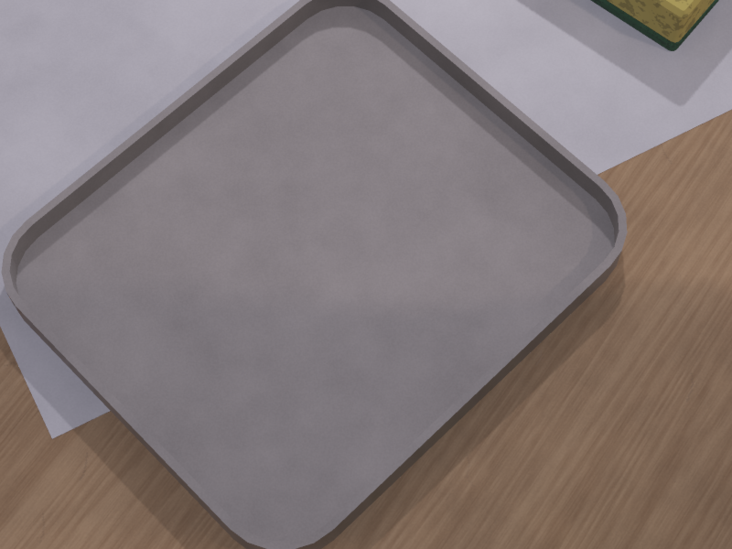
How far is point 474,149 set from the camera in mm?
639

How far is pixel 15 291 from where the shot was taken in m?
0.60

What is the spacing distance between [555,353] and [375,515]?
9.8 cm

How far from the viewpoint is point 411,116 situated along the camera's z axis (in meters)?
0.65

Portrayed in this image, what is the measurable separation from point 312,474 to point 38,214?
15.6 centimetres

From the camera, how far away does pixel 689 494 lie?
579mm

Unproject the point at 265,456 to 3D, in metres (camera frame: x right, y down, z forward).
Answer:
(-0.039, 0.070, 0.583)

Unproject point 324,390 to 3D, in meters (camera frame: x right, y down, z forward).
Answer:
(-0.016, 0.046, 0.594)

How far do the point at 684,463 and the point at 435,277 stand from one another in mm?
123

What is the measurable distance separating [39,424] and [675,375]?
0.25 meters

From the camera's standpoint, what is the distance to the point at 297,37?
663 millimetres

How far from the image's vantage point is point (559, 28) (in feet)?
2.19

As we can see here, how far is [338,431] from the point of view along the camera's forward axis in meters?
0.59

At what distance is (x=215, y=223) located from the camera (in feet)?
2.05

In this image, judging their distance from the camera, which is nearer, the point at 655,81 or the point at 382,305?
the point at 382,305

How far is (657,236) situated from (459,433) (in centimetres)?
12.0

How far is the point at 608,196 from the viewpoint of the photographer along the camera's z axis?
61.6 centimetres

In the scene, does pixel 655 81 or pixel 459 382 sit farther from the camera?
pixel 655 81

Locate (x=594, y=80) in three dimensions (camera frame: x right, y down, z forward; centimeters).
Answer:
(10.0, -8.4, 65.6)

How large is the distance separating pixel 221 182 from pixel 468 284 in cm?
11.3

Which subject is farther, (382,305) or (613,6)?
(613,6)
